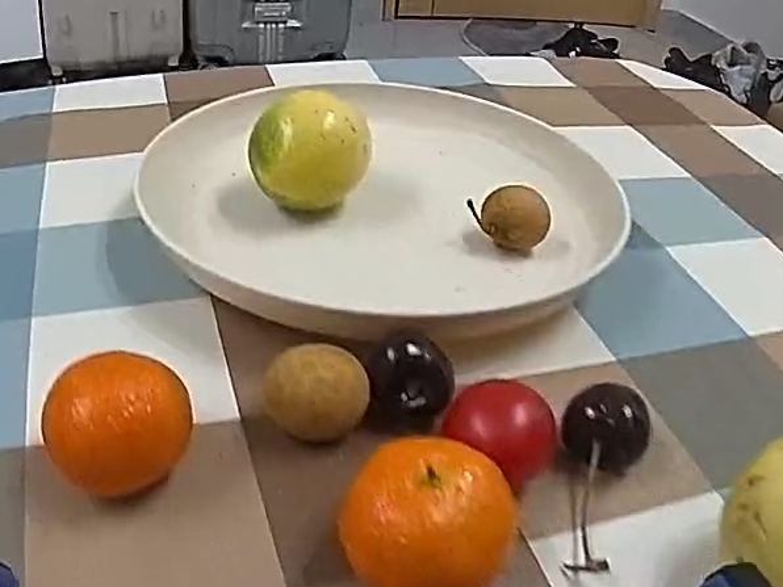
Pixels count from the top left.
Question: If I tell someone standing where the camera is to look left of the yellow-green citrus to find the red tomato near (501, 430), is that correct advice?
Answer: No

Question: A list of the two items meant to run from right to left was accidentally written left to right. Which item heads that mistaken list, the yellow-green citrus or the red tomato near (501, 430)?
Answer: The yellow-green citrus

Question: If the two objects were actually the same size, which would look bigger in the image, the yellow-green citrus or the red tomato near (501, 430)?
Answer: The red tomato

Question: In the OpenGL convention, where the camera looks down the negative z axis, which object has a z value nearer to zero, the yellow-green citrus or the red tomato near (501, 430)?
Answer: The red tomato

